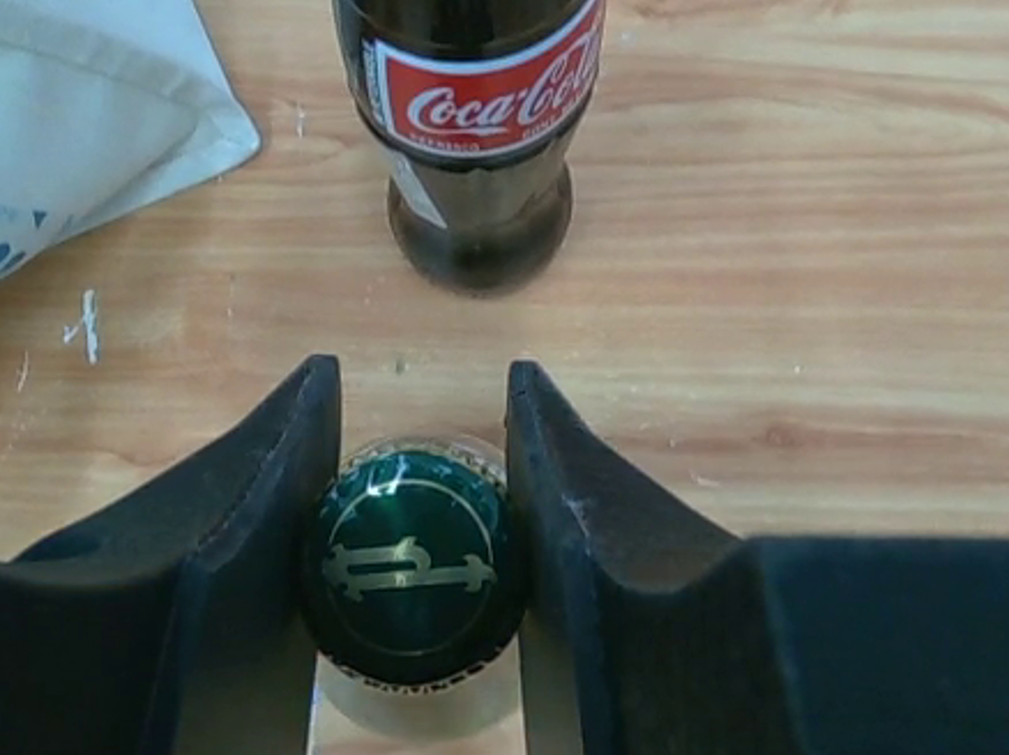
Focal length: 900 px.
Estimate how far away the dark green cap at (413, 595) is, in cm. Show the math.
Physical span ~ 2.7 cm
Endpoints: (413, 440), (413, 687)
Apparent span = 687 - 440 = 247 px
Distance from the camera = focal length * physical span / apparent span = 900 * 2.7 / 247 = 9.8 cm
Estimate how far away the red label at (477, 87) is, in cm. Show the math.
Physical span ~ 5.0 cm
Endpoints: (378, 115), (600, 53)
Apparent span = sqrt((600 - 378)**2 + (115 - 53)**2) = 230 px
Distance from the camera = focal length * physical span / apparent span = 900 * 5.0 / 230 = 19.6 cm
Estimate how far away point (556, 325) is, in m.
0.30
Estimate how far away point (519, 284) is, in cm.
30.1
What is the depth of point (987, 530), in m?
0.27
